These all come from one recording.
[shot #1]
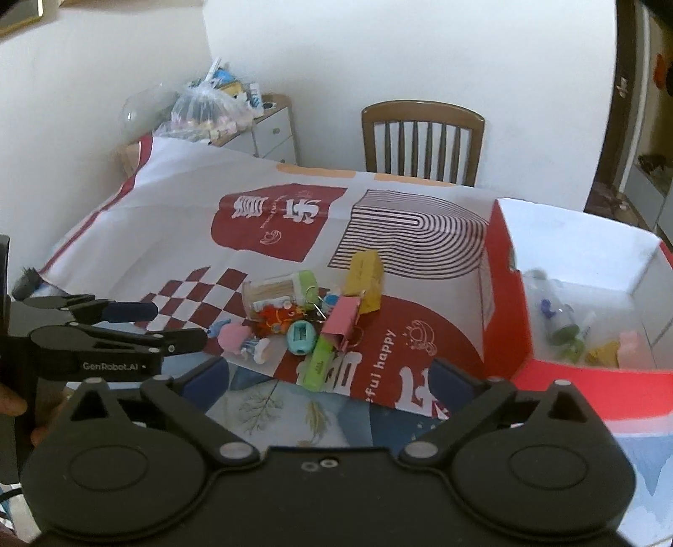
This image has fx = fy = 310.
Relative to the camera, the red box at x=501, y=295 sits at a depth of 26 cm.
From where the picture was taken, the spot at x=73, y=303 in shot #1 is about 20 cm away.
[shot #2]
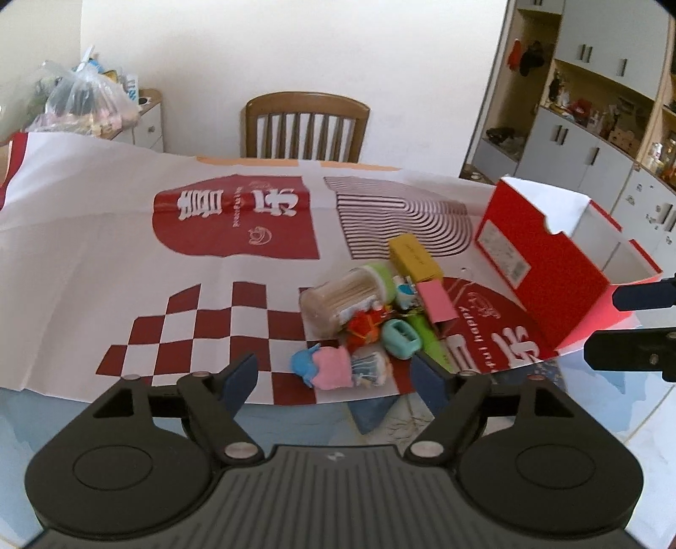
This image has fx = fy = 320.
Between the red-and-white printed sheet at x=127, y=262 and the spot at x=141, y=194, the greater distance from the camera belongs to the spot at x=141, y=194.
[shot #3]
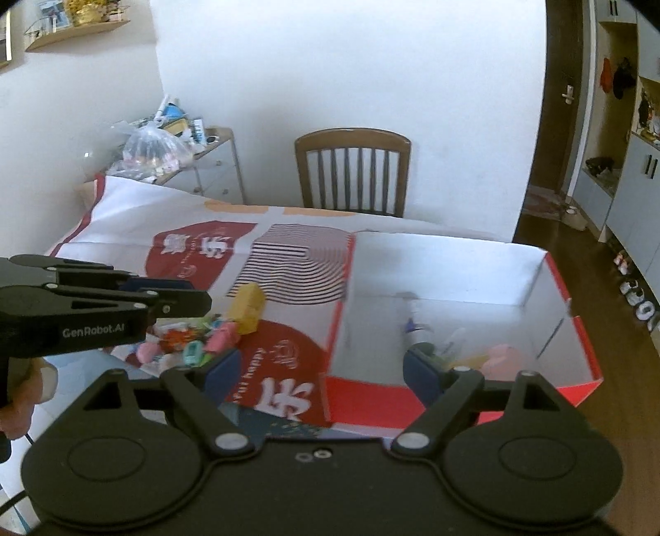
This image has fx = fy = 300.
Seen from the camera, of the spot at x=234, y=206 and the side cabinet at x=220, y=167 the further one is the side cabinet at x=220, y=167.
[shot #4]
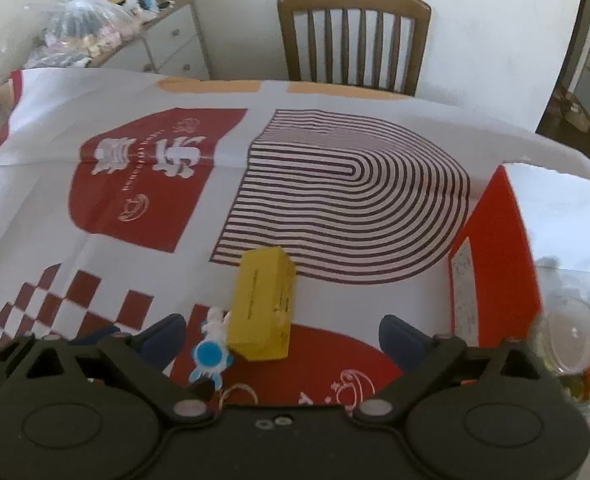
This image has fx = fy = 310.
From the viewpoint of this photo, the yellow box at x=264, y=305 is 20 cm away.
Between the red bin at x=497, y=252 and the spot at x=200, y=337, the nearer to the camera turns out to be the red bin at x=497, y=252.
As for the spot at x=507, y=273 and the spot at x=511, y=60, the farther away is the spot at x=511, y=60.
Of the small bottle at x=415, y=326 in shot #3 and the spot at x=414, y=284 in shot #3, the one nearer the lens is the small bottle at x=415, y=326 in shot #3.
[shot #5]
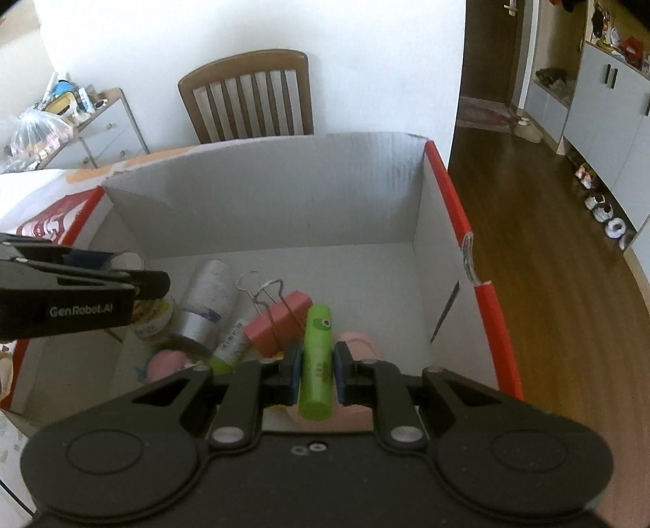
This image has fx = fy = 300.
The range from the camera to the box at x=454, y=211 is 15 cm.
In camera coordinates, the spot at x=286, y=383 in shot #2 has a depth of 23 cm.
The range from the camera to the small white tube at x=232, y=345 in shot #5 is 21 cm.
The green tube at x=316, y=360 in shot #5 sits 13 cm from the camera.
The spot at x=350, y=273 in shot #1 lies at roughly 36 cm from the camera.
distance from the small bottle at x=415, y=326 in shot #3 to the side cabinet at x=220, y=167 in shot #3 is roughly 113 cm
